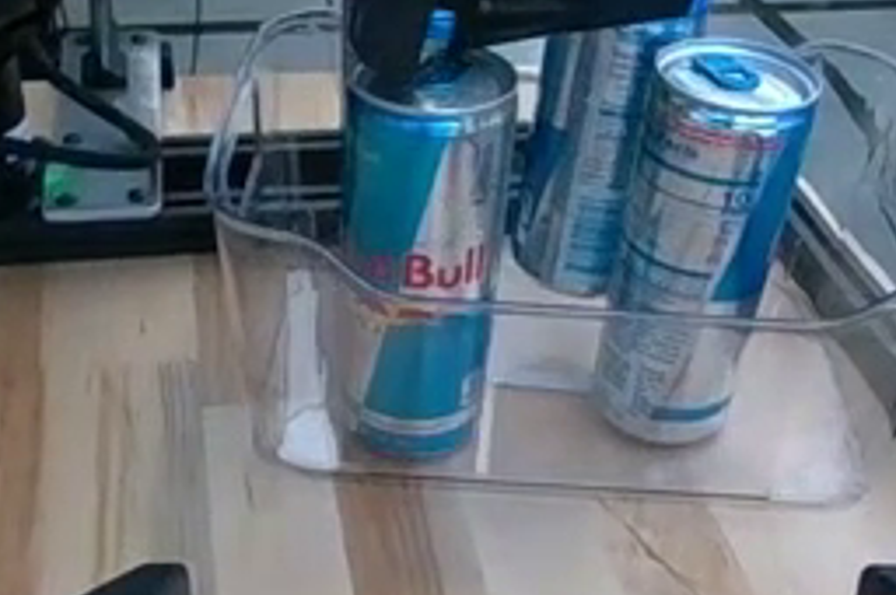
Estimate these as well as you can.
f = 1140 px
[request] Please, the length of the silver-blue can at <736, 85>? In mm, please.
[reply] 140
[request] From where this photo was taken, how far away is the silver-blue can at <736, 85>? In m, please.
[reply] 0.348
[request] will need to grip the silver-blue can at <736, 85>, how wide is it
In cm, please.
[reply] 4.9
